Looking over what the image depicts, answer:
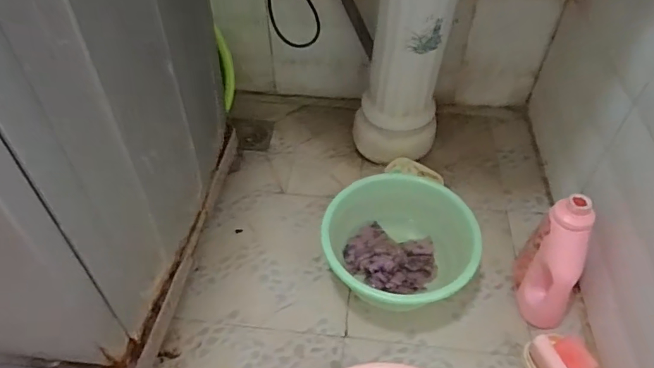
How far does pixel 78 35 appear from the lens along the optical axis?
430 millimetres

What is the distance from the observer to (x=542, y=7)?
1.013m

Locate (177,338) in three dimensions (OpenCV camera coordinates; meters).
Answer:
(-0.245, 0.253, 0.754)

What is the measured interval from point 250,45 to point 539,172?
0.717 metres

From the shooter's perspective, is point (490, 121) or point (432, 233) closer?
point (432, 233)

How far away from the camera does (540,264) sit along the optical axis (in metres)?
0.747

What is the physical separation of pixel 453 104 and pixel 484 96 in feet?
0.274

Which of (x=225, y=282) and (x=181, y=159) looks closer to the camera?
(x=181, y=159)

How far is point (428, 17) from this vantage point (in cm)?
77.9

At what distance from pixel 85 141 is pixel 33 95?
0.084 m

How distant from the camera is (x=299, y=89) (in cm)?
120.4

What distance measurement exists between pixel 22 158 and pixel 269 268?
52.2cm

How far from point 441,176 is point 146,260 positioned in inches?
24.87

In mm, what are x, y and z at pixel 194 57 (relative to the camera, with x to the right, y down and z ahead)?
(-207, -197, 717)

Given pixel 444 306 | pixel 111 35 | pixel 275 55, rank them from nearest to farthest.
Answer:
1. pixel 111 35
2. pixel 444 306
3. pixel 275 55

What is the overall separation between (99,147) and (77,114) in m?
0.053

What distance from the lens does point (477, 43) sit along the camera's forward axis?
3.497 feet

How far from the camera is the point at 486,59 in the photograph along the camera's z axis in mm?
1091

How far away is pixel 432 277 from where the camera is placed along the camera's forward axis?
82.8 centimetres

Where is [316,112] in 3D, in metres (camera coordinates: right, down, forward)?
(-0.027, -0.182, 1.174)

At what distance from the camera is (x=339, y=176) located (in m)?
0.995

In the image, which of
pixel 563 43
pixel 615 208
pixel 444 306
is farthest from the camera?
pixel 563 43
